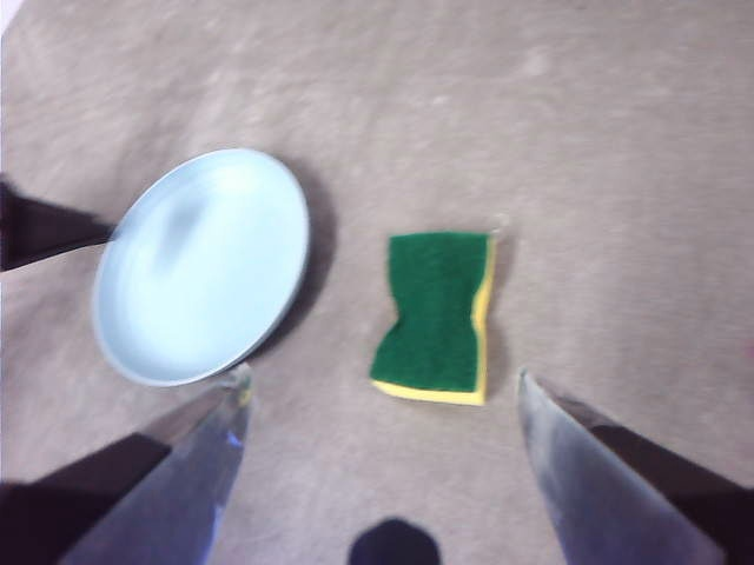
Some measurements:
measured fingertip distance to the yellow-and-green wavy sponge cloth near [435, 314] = 18 cm
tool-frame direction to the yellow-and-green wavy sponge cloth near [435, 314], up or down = down
